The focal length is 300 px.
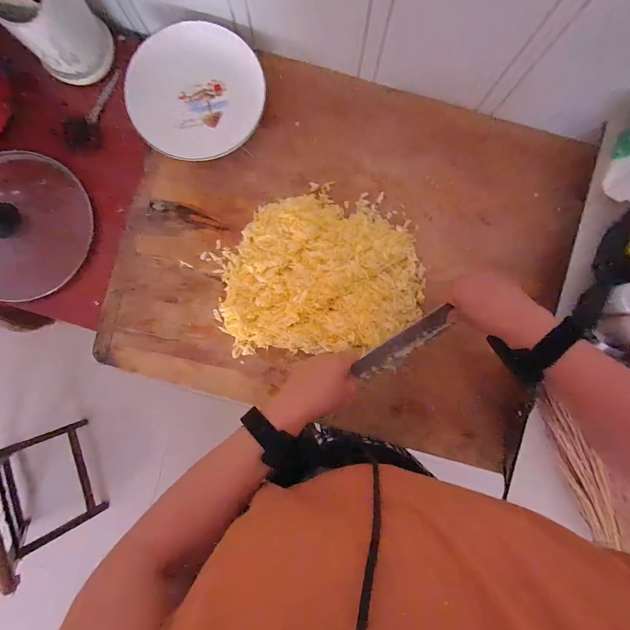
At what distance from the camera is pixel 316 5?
1.648ft

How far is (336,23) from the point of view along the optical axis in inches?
20.49

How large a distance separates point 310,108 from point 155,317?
0.42 meters

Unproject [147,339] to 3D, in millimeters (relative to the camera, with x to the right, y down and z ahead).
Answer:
(-266, 39, 481)

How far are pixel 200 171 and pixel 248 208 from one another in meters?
0.09

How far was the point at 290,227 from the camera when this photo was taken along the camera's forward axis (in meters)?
0.46

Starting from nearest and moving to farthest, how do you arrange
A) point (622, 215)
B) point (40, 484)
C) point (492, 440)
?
point (622, 215) < point (492, 440) < point (40, 484)

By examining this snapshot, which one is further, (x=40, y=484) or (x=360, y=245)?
(x=40, y=484)

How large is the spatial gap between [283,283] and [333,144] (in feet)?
0.82

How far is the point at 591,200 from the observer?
42.4cm

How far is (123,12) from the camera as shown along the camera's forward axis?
490mm

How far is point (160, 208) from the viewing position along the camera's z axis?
48.7cm

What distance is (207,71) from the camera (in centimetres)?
47.7

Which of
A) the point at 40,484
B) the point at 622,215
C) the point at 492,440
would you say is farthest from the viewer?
the point at 40,484

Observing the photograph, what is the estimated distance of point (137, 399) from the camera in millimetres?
1317

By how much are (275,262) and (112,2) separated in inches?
19.17

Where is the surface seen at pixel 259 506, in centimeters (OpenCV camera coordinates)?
(-4.7, 16.4, 26.0)

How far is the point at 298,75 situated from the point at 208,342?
448 millimetres

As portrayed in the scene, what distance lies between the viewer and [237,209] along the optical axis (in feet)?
1.57

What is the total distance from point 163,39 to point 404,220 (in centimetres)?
43.9

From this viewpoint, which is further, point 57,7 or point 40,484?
point 40,484

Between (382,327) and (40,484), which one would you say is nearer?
(382,327)

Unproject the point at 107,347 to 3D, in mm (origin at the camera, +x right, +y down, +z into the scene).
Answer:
(-333, 52, 486)
